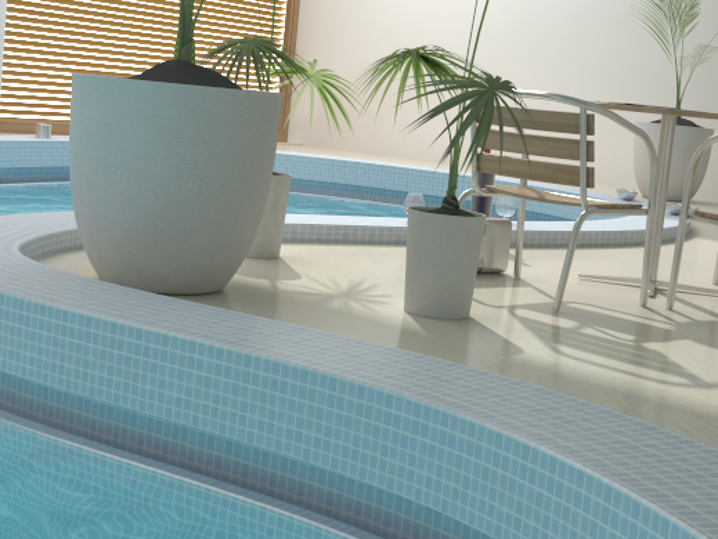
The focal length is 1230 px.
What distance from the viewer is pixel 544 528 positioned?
2.19 metres

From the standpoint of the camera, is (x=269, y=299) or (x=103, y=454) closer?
(x=103, y=454)

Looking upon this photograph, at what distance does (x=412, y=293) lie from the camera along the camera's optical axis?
3830 mm

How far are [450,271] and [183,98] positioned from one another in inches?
38.0

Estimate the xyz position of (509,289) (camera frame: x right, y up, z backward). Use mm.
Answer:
(558, -73, -4555)

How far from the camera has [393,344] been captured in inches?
132

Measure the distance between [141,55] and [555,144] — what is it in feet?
28.4

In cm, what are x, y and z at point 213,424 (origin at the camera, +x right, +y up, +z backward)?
(-33, -35, -279)

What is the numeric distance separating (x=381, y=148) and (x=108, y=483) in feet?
35.0

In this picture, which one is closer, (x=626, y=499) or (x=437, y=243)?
(x=626, y=499)

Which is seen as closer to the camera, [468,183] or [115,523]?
[115,523]

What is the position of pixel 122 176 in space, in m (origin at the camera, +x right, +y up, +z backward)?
(-0.69, 0.27, -3.59)

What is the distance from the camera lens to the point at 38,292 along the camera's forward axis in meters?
3.17

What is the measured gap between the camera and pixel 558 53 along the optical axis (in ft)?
39.5

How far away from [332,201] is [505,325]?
6492 mm

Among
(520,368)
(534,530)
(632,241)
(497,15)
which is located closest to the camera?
(534,530)

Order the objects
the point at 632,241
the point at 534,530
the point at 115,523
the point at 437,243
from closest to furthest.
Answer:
the point at 534,530, the point at 115,523, the point at 437,243, the point at 632,241

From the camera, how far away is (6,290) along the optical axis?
315cm

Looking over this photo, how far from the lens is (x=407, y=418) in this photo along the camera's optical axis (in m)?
2.47

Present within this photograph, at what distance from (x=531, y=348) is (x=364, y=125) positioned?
33.1 feet

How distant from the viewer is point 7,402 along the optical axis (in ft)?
10.9

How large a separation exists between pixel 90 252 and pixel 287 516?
1.40 meters

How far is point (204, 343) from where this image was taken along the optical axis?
2.79m
